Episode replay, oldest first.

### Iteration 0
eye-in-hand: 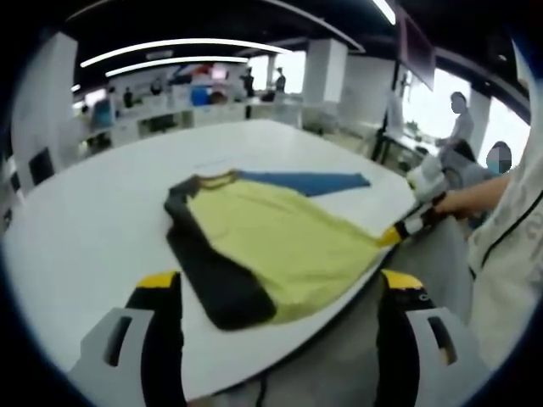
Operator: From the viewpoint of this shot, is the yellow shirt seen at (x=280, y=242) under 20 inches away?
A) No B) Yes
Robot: B) Yes
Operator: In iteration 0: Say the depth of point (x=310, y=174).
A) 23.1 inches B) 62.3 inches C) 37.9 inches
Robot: A) 23.1 inches

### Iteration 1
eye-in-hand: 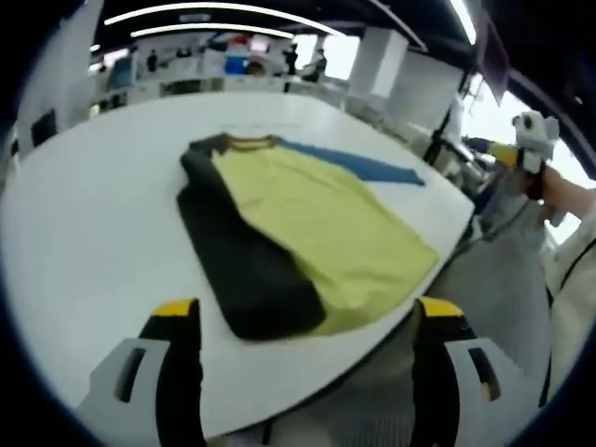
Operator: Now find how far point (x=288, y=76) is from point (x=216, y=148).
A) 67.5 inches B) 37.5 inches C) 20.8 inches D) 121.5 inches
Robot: D) 121.5 inches
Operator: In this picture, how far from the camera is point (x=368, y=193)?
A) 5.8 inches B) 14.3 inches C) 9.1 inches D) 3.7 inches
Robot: B) 14.3 inches
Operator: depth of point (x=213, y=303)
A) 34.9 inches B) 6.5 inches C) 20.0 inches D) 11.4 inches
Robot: B) 6.5 inches
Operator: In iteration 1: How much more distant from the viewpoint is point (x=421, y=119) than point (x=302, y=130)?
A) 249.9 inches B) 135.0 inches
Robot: B) 135.0 inches
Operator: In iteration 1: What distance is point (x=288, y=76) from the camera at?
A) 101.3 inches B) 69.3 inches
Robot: A) 101.3 inches
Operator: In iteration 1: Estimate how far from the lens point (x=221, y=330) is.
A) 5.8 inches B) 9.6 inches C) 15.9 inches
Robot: A) 5.8 inches
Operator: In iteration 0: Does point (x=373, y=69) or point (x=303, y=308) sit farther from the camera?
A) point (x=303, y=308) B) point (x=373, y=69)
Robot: B) point (x=373, y=69)
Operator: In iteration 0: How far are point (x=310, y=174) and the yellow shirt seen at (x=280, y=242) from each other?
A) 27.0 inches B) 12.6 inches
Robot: B) 12.6 inches
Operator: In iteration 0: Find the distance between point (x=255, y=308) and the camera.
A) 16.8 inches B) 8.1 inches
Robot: B) 8.1 inches
